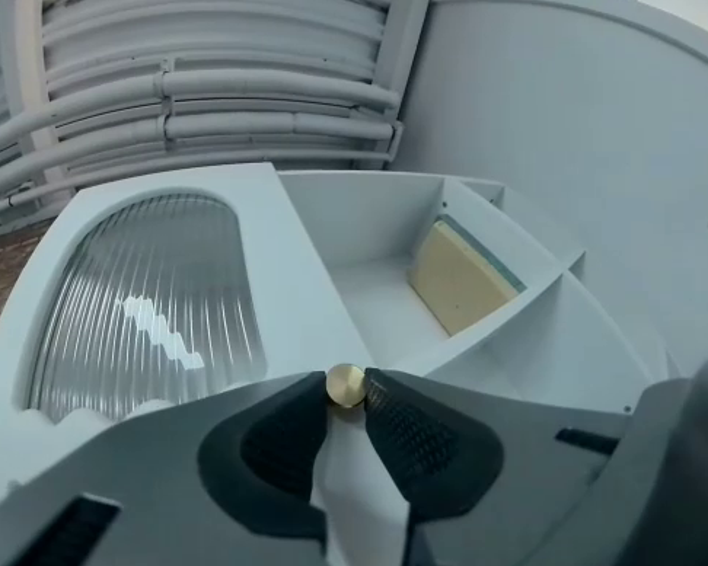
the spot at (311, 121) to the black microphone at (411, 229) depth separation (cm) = Black microphone not found.
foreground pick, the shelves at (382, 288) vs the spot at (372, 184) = spot at (372, 184)
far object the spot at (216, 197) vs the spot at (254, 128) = spot at (254, 128)
